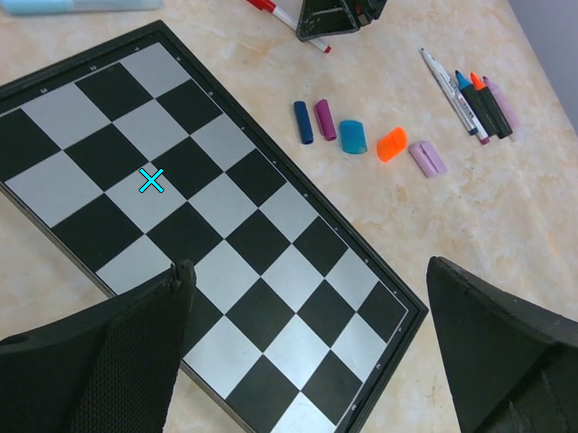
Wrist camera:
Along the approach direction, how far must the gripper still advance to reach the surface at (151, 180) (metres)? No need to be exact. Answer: 0.10 m.
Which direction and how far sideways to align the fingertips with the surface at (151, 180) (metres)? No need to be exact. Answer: 0.11 m to the left.
